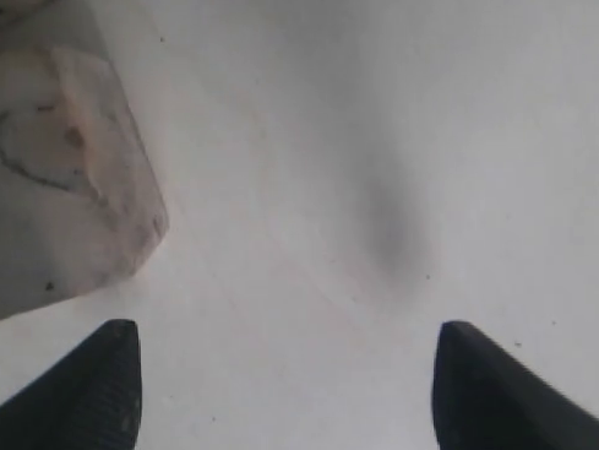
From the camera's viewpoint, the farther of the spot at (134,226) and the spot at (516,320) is the spot at (516,320).
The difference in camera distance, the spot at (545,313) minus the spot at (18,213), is 51 mm.
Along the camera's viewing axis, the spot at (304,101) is 131 mm out.
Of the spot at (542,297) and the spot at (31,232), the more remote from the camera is the spot at (542,297).
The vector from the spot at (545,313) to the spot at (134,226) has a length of 97 mm.
